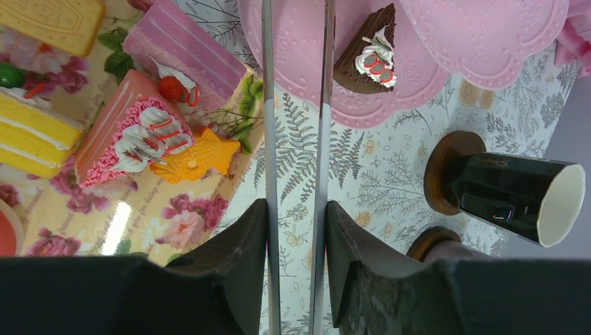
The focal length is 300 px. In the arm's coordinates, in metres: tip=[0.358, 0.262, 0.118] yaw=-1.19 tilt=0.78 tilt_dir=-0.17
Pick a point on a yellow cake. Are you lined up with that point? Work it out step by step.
Yellow cake: at (40, 134)
Where the gripper would land if lowered vertically: (239, 169)
Offset right in the picture ~ -0.113 m
Offset up in the picture ~ 0.035 m
Picture right, in the arm's axes = (cos(yaw), sin(yaw)) = (cos(-1.19), sin(-1.19)) = (0.372, -0.928)
Picture up, in the arm's axes = (-sin(yaw), cos(yaw)) = (0.928, 0.372)
Move = offset right * picture right + offset up * picture up = -0.113 * (0.372, -0.928) + 0.035 * (0.928, 0.372) = (-0.010, 0.118) m
New position = tip + move = (0.358, 0.262) + (-0.010, 0.118) = (0.348, 0.380) m
Length of the move = sqrt((-0.010)**2 + 0.118**2) = 0.118 m
Lined up (within 0.02 m)? 0.118 >= 0.02, so no
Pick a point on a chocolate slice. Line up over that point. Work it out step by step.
Chocolate slice: at (353, 80)
Where the gripper would land if lowered vertically: (239, 169)
Offset right in the picture ~ 0.097 m
Offset up in the picture ~ 0.068 m
Picture right, in the arm's axes = (cos(yaw), sin(yaw)) = (cos(-1.19), sin(-1.19)) = (0.372, -0.928)
Picture up, in the arm's axes = (-sin(yaw), cos(yaw)) = (0.928, 0.372)
Move = offset right * picture right + offset up * picture up = 0.097 * (0.372, -0.928) + 0.068 * (0.928, 0.372) = (0.099, -0.065) m
New position = tip + move = (0.358, 0.262) + (0.099, -0.065) = (0.457, 0.197) m
Length of the move = sqrt(0.099**2 + (-0.065)**2) = 0.118 m
Lined up already (within 0.02 m)? 0.118 >= 0.02, so no
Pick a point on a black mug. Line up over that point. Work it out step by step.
Black mug: at (520, 192)
Where the gripper would land if lowered vertically: (239, 169)
Offset right in the picture ~ 0.241 m
Offset up in the picture ~ -0.032 m
Picture right, in the arm's axes = (cos(yaw), sin(yaw)) = (cos(-1.19), sin(-1.19)) = (0.372, -0.928)
Picture up, in the arm's axes = (-sin(yaw), cos(yaw)) = (0.928, 0.372)
Move = offset right * picture right + offset up * picture up = 0.241 * (0.372, -0.928) + (-0.032) * (0.928, 0.372) = (0.060, -0.236) m
New position = tip + move = (0.358, 0.262) + (0.060, -0.236) = (0.418, 0.026) m
Length of the move = sqrt(0.060**2 + (-0.236)**2) = 0.244 m
Lined up already (within 0.02 m)? 0.244 >= 0.02, so no
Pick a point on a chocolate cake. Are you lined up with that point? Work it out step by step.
Chocolate cake: at (362, 52)
Where the gripper would land if lowered vertically: (239, 169)
Offset right in the picture ~ 0.098 m
Offset up in the picture ~ 0.088 m
Picture right, in the arm's axes = (cos(yaw), sin(yaw)) = (cos(-1.19), sin(-1.19)) = (0.372, -0.928)
Picture up, in the arm's axes = (-sin(yaw), cos(yaw)) = (0.928, 0.372)
Move = offset right * picture right + offset up * picture up = 0.098 * (0.372, -0.928) + 0.088 * (0.928, 0.372) = (0.118, -0.058) m
New position = tip + move = (0.358, 0.262) + (0.118, -0.058) = (0.476, 0.204) m
Length of the move = sqrt(0.118**2 + (-0.058)**2) = 0.131 m
Lined up (within 0.02 m)? 0.131 >= 0.02, so no
